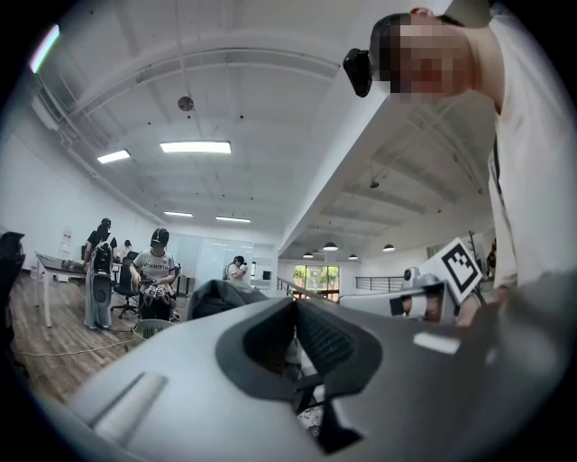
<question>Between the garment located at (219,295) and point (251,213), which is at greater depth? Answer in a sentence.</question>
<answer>Between the garment located at (219,295) and point (251,213), the more distant from the lens is point (251,213).</answer>
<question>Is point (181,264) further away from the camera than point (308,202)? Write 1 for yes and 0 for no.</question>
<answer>1</answer>
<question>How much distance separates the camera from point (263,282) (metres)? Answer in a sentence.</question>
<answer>Looking through the camera, point (263,282) is about 6.09 m away.</answer>
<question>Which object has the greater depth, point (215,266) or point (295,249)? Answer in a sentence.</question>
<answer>Given point (215,266) and point (295,249), the farther one from the lens is point (295,249).</answer>
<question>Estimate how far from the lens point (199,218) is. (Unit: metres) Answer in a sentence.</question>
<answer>Point (199,218) lies at roughly 5.40 m from the camera.</answer>
